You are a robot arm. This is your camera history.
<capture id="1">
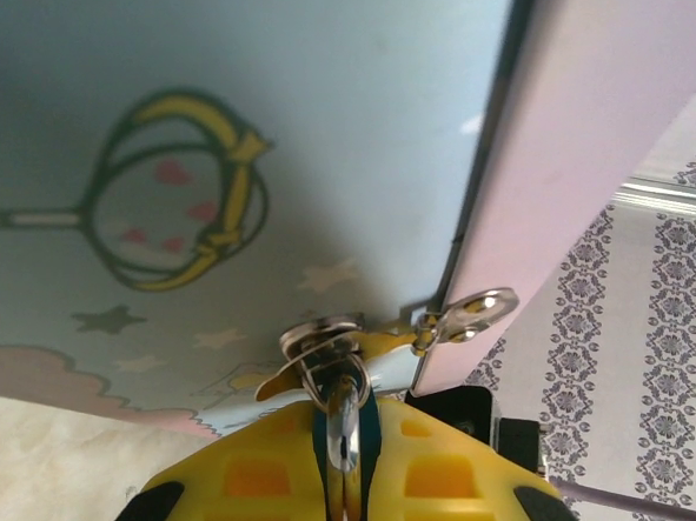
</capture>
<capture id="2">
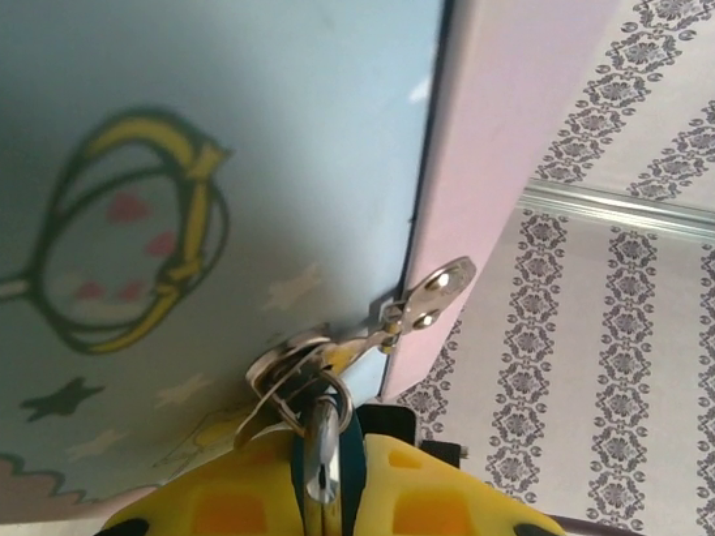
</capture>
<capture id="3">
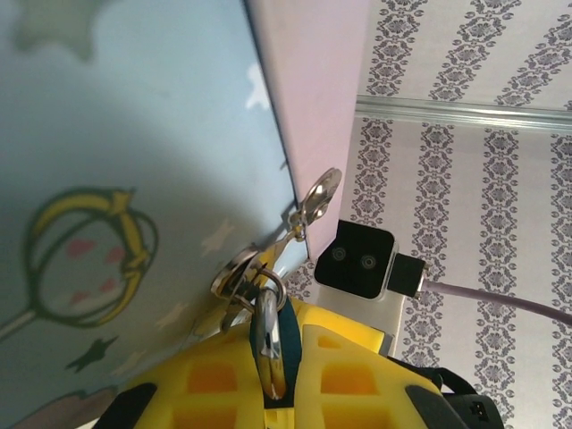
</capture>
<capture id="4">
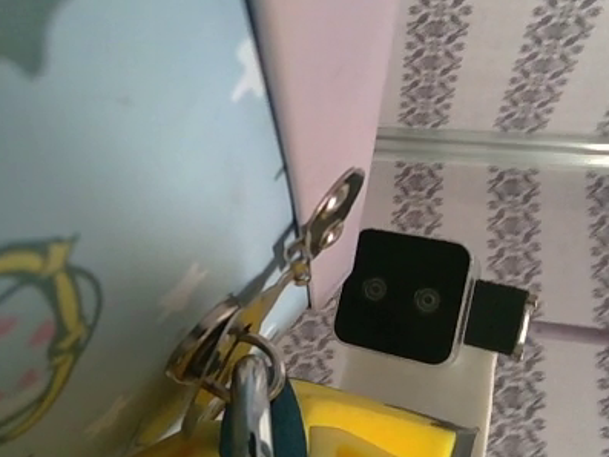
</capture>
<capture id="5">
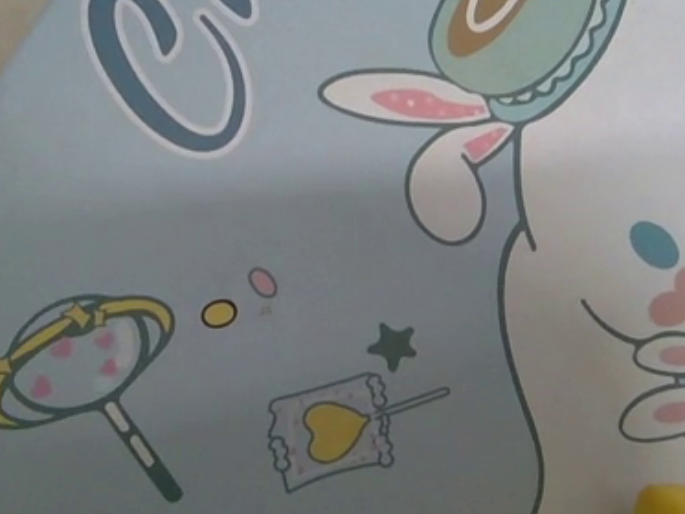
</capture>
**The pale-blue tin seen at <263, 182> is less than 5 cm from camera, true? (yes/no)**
no

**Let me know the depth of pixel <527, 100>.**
about 9.3 cm

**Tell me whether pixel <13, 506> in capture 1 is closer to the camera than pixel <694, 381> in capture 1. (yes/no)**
yes

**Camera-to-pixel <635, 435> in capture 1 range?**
about 65.1 cm

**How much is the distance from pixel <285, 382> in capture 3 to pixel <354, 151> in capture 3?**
about 78.5 cm

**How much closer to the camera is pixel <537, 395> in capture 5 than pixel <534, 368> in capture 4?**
69.6 cm

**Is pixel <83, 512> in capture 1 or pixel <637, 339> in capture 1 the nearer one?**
pixel <83, 512> in capture 1

